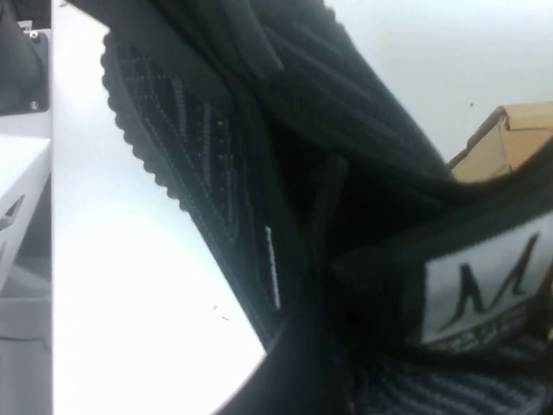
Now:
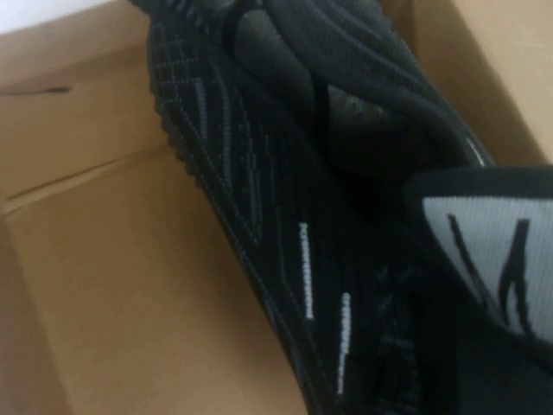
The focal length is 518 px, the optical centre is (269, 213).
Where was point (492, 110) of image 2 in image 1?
out of view
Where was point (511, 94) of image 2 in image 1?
out of view
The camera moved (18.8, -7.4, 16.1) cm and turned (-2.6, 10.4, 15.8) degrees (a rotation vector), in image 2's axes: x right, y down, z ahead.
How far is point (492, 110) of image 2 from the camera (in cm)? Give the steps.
Same point in image 1: out of view, so can't triangulate
Depth ≈ 21.2 cm
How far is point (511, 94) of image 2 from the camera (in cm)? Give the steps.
Same point in image 1: out of view, so can't triangulate
Depth ≈ 20.4 cm
